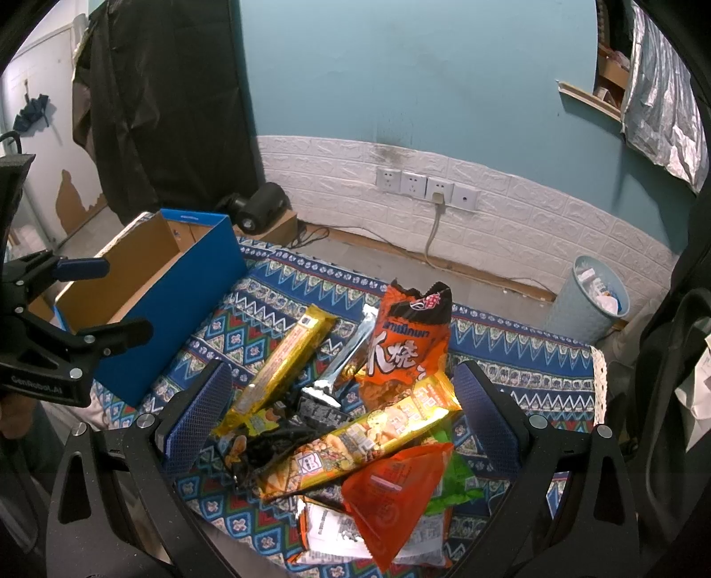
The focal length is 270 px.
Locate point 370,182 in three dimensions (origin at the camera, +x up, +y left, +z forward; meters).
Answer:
(0.357, -0.091, 0.880)

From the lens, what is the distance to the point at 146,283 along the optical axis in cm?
46.2

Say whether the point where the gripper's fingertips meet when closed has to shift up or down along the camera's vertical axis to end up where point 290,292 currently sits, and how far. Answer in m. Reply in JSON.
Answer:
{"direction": "up", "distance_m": 0.029}

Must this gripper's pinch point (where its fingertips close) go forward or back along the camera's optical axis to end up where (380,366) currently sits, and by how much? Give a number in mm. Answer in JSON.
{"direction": "forward", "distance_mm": 107}

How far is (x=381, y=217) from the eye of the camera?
961 mm

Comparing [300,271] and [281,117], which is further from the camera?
[281,117]

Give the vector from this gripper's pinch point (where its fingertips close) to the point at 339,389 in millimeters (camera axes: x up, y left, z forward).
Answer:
(-82, 6, 179)

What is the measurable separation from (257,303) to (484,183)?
2.312ft

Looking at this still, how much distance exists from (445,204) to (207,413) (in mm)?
874

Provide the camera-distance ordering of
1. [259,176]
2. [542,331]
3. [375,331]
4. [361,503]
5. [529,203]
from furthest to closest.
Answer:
1. [259,176]
2. [529,203]
3. [542,331]
4. [375,331]
5. [361,503]

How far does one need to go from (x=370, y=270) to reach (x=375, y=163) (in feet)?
1.231

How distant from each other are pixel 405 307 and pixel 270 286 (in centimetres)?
24.9

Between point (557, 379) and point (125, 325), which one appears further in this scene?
point (557, 379)

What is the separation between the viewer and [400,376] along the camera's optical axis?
240 mm

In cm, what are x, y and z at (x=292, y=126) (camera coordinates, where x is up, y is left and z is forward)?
(57.4, 18.2, 84.5)

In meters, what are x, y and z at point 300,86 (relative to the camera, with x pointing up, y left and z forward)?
(0.660, 0.144, 0.718)

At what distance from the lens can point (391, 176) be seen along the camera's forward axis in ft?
2.728

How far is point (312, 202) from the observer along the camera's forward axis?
41.63 inches

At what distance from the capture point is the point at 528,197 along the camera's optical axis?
64.7 centimetres

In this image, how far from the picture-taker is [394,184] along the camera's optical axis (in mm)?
845

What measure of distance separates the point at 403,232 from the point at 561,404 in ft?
2.606

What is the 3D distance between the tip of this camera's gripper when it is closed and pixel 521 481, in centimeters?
9.6

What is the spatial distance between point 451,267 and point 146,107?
1.139m

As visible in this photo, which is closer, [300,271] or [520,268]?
[300,271]

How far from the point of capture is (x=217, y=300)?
0.407 meters

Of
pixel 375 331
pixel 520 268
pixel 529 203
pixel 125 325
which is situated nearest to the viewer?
pixel 125 325

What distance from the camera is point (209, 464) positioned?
23.9 centimetres
